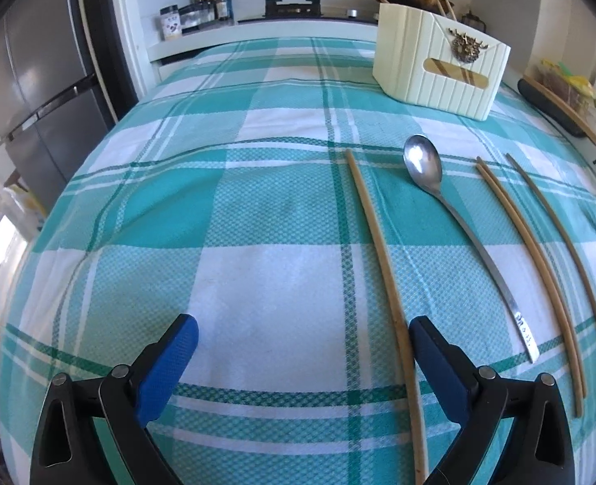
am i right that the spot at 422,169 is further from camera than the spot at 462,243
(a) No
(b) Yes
b

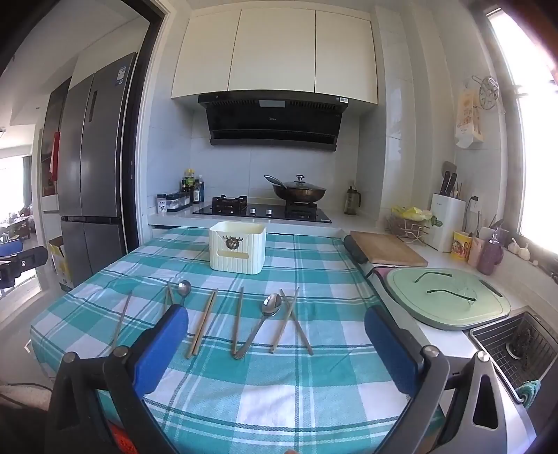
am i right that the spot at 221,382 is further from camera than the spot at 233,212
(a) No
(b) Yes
a

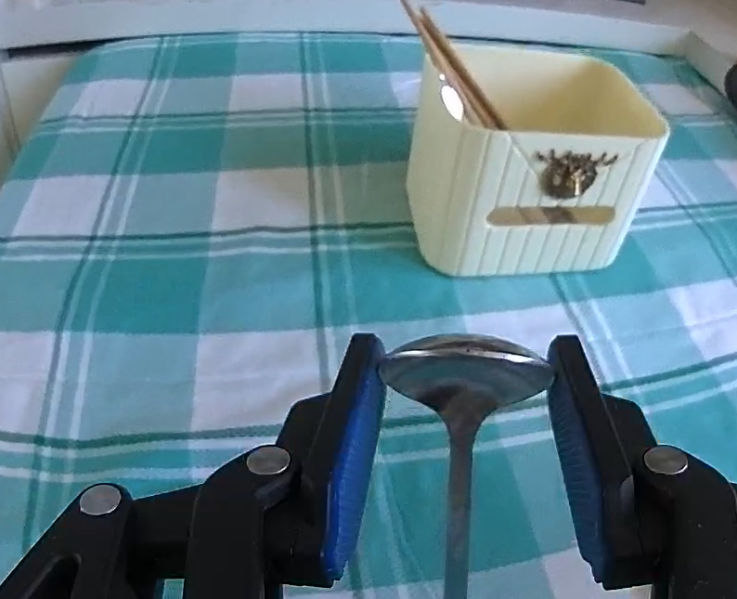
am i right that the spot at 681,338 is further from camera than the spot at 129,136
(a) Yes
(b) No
b

